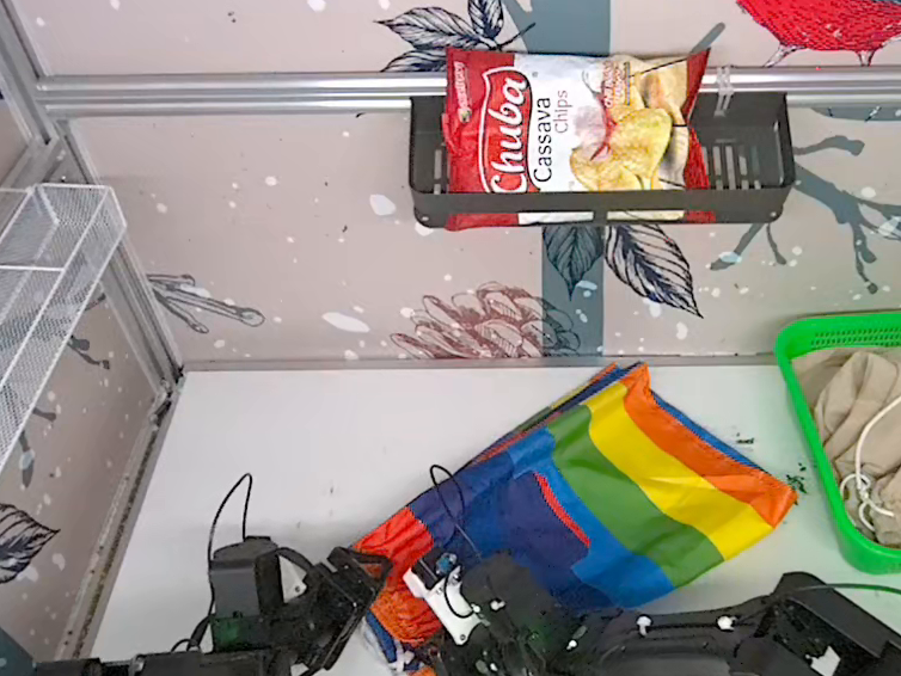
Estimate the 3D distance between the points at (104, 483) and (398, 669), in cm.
53.5
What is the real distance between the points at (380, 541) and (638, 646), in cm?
38.1
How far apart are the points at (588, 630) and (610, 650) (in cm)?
5.5
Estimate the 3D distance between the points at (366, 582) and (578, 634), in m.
0.238
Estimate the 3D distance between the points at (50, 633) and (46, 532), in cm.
11.7
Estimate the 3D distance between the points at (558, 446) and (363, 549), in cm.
27.8
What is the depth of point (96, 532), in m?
1.112
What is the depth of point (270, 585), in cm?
78.4
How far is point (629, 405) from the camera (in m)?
1.168
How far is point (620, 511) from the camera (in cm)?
106.5
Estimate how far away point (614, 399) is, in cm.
114.3
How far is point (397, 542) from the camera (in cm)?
96.2
